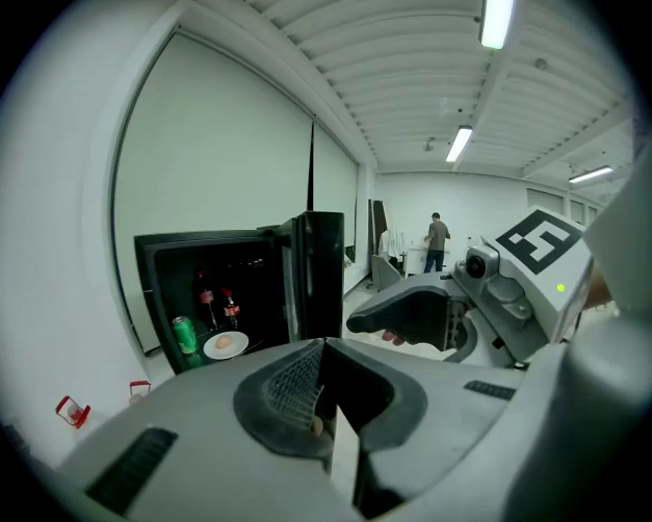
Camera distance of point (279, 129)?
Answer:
roughly 1.23 metres
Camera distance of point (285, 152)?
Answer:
roughly 1.37 metres
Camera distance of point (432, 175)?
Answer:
roughly 3.27 metres
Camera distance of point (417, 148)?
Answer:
roughly 2.64 metres
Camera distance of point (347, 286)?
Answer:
roughly 2.68 metres
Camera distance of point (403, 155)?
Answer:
roughly 3.09 metres
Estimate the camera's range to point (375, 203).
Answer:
roughly 3.30 metres
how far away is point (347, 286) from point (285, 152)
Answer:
roughly 2.17 metres
